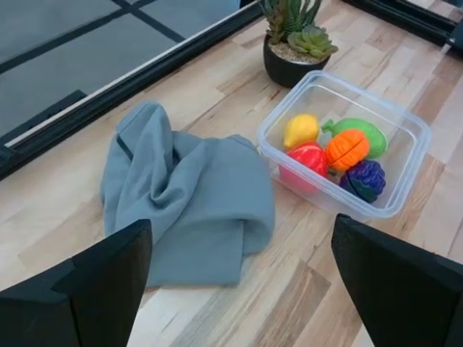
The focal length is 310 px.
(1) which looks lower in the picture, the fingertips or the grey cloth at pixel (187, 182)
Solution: In the picture, the fingertips appear lower than the grey cloth at pixel (187, 182).
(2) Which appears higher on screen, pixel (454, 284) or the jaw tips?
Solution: In the 2D image, the jaw tips appear higher than pixel (454, 284).
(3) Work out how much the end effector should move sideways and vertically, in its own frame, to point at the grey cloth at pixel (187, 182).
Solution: The gripper should go 1.3 inches left and 2.1 inches down.
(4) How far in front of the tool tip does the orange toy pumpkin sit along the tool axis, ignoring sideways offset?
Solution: The orange toy pumpkin: 10.1 inches.
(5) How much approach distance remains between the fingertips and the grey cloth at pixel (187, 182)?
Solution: 7.3 inches.
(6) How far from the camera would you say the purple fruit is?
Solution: Depth: 13.9 inches.
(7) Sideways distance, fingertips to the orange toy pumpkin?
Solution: Probably 5.8 inches right.
